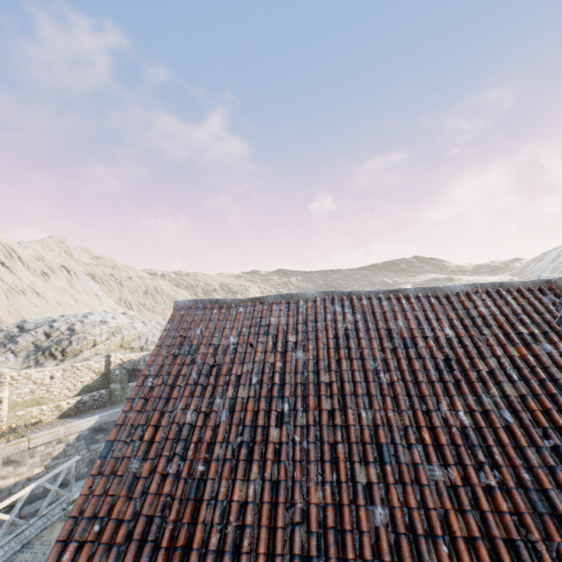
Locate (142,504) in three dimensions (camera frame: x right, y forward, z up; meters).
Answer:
(-1.73, 3.52, -2.80)

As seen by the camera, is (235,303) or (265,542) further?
(235,303)

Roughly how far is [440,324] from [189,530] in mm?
4847

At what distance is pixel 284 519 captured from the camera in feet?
10.6

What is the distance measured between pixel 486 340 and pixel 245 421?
4.14 m

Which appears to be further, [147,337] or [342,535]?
[147,337]

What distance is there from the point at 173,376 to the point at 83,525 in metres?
2.07

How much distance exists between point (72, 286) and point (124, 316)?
2221 inches

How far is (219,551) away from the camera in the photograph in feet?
10.1

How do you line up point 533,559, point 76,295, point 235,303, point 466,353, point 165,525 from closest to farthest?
point 533,559, point 165,525, point 466,353, point 235,303, point 76,295

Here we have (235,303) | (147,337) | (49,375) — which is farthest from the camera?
(147,337)

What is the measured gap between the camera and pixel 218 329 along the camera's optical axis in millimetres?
5699

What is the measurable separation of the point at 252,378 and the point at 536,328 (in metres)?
4.88

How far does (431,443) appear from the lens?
3.62m

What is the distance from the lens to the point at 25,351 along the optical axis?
22.4 metres

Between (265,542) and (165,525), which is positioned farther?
(165,525)

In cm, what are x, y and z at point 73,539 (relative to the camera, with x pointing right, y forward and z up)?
(-244, 330, -304)

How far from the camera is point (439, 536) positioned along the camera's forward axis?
9.57ft

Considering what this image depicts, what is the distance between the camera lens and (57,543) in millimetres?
3297

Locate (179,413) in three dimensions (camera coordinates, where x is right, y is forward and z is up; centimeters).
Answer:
(-158, 438, -206)

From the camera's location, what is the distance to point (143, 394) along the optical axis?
4715mm

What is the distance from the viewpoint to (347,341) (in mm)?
5051

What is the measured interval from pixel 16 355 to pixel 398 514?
95.0 ft
